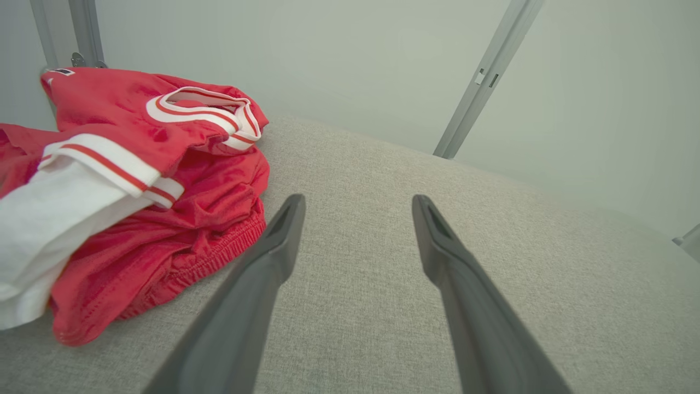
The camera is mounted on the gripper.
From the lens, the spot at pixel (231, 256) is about 19.0 cm away.
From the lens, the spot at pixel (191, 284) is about 17.4 cm away.
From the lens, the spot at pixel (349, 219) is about 27.0 cm away.
